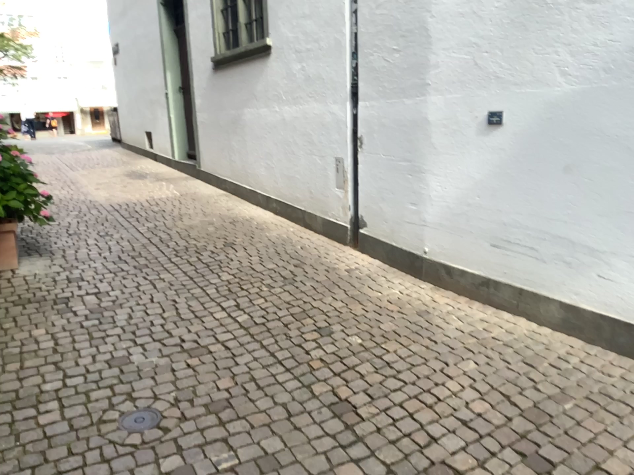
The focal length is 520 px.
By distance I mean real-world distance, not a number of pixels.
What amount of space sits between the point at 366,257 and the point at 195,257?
152 centimetres

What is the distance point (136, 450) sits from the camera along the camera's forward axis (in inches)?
85.1

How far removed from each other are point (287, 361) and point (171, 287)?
1465mm

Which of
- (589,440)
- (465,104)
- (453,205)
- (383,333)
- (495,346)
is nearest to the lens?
(589,440)

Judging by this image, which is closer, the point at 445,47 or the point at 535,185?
the point at 535,185

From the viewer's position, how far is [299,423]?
93.7 inches

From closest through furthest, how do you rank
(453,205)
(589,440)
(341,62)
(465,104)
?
(589,440) < (465,104) < (453,205) < (341,62)

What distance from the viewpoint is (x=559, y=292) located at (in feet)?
9.90

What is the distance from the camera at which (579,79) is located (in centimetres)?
275

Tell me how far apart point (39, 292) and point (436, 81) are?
323 centimetres

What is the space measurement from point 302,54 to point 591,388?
148 inches

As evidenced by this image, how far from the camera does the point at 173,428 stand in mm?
2316

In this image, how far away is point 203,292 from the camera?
3891mm

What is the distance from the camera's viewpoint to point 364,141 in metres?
4.41

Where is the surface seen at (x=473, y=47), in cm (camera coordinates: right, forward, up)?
(102, 327, 120)

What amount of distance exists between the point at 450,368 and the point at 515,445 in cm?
61

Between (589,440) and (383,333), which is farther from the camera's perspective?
(383,333)

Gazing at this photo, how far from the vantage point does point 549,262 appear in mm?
3047

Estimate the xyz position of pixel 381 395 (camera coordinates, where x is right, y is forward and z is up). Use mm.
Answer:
(345, 2564, -782)

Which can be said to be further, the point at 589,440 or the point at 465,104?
the point at 465,104

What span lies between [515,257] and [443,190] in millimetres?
706

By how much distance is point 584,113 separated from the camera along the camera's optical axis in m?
2.75

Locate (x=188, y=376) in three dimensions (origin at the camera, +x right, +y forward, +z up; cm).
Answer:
(-66, 275, -73)
